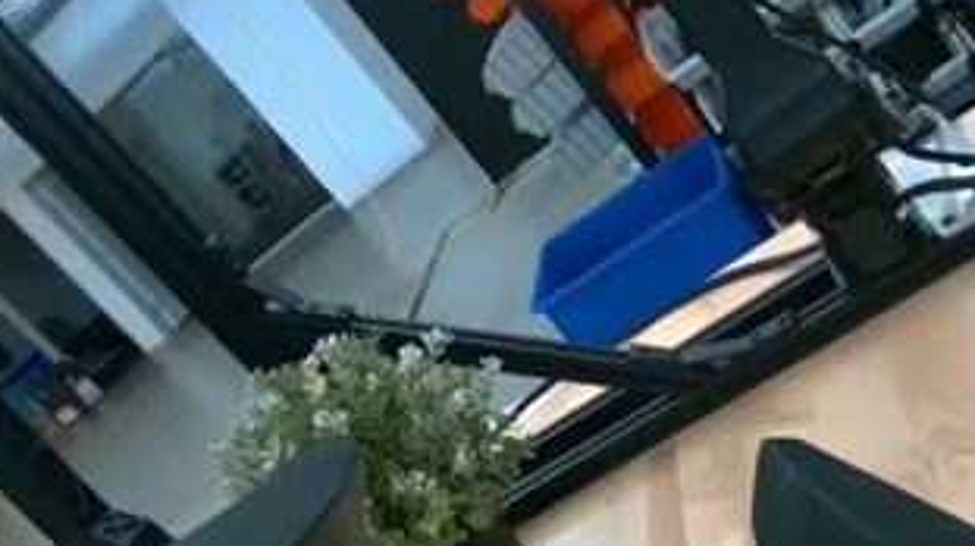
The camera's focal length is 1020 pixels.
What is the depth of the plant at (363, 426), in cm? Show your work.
Real span ≈ 14.4 cm
Endpoints: (294, 364), (478, 530)
Span in pixels = √((478 − 294)² + (530 − 364)²) = 248 px
Distance = focal length × real span ÷ span in pixels = 1020 × 14.4 ÷ 248 = 59.2 cm
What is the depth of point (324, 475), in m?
0.094
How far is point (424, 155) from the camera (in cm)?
537.3
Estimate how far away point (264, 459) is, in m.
0.582
